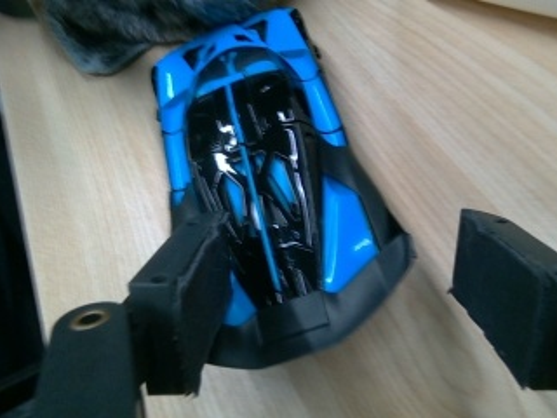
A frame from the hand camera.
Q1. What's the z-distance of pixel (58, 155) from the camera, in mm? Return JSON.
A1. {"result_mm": 190}

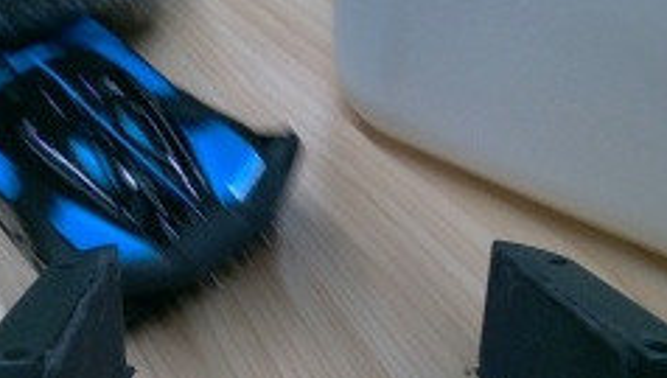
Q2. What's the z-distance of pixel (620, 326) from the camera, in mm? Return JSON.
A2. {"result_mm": 72}

